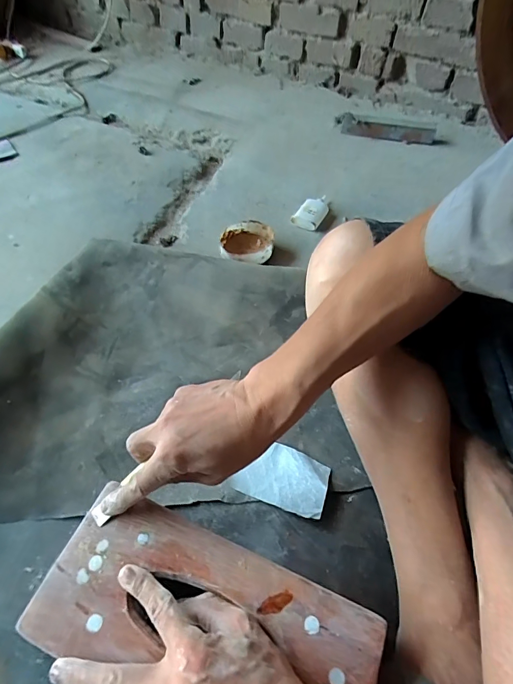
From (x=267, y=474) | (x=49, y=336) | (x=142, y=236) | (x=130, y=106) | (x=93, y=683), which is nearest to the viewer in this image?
(x=93, y=683)

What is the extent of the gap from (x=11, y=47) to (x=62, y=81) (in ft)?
1.094

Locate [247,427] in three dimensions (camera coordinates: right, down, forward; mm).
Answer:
(-7, 68, 300)

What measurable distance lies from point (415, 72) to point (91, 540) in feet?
3.895

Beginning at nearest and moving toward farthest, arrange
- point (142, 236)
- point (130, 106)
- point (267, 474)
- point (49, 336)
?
point (267, 474) < point (49, 336) < point (142, 236) < point (130, 106)

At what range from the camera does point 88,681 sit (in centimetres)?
25.6

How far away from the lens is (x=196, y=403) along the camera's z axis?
0.318 metres

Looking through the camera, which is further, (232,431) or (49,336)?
(49,336)

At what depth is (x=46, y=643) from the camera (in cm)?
28.2

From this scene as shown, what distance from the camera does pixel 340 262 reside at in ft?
1.307

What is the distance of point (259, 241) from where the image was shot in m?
0.706

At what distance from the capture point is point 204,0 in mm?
1173

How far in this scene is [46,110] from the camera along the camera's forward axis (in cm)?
103.7

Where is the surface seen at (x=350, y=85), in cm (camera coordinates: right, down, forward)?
(26.7, -72.8, 107.3)

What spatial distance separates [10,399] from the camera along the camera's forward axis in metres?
0.480

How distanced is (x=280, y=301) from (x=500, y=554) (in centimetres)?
39.1

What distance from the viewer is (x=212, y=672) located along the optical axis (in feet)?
0.781

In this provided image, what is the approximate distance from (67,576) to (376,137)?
1.056 meters

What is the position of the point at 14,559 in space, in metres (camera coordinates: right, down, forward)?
(-0.250, 0.225, 0.390)

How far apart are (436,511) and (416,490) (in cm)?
2.5

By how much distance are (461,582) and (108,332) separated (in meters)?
0.510

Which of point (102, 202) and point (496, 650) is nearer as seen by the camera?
point (496, 650)

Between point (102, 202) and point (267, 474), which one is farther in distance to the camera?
point (102, 202)
